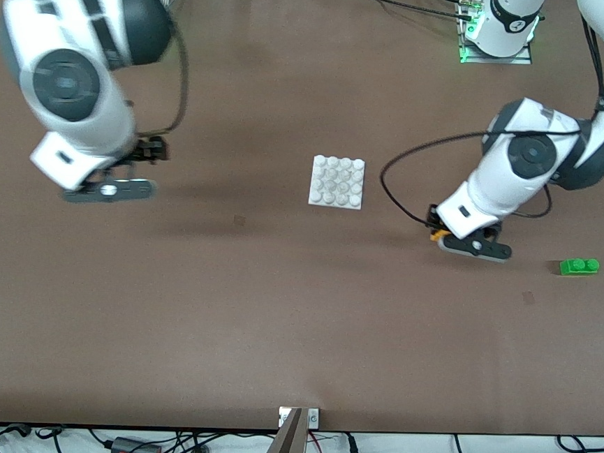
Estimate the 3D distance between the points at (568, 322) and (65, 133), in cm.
106.2
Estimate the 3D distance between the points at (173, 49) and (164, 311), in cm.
72.2
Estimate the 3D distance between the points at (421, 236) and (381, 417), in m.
0.415
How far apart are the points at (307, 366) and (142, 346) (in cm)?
36.8
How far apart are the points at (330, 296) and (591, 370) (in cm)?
59.2
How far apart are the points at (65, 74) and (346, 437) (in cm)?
85.2
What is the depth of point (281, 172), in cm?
115.6
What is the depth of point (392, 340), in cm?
101.9
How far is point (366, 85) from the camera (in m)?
1.234
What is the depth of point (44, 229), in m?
1.106
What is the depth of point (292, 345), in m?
1.015
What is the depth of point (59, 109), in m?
0.451
